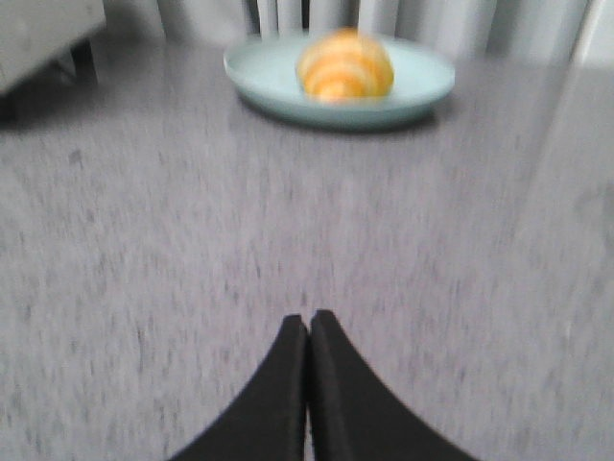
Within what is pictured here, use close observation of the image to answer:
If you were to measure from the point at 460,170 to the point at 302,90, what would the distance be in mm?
168

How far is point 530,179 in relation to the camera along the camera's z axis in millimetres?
322

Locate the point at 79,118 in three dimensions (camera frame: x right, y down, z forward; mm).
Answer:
(-177, -78, 362)

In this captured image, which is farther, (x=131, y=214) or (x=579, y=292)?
(x=131, y=214)

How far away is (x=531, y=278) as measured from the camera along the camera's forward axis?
23.5 centimetres

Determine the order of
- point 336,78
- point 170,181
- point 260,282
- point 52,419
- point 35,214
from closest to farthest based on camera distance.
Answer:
point 52,419 < point 260,282 < point 35,214 < point 170,181 < point 336,78

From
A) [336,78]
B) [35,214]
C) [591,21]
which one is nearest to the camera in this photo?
[35,214]

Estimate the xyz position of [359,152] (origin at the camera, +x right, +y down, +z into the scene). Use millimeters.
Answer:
(35, -50, 342)

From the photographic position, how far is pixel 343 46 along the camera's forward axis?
392 millimetres

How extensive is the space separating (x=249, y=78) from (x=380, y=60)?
123 mm

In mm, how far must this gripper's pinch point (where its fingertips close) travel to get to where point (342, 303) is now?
96

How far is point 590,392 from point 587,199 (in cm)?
16.3

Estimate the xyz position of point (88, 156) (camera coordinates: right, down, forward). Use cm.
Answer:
(-14.8, -4.3, 31.6)

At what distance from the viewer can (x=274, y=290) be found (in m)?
0.22

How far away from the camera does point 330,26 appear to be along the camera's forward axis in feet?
1.81

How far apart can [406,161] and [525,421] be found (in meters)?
0.20

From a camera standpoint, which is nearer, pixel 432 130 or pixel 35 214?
pixel 35 214

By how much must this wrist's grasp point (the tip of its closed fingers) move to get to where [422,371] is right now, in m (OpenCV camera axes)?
(0.043, 0.027, 0.066)

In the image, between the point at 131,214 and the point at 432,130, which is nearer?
the point at 131,214

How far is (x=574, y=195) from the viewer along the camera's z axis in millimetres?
306

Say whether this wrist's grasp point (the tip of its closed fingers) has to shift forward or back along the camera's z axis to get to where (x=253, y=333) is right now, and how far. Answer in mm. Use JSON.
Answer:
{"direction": "forward", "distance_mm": 78}

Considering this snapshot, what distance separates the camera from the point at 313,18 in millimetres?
552

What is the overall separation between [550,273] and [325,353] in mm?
189

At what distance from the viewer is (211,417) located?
0.16 meters

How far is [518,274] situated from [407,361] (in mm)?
87

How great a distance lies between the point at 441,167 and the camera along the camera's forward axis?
32.9cm

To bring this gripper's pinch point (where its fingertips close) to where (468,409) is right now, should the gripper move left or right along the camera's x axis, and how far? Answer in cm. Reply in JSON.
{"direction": "right", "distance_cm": 5.6}
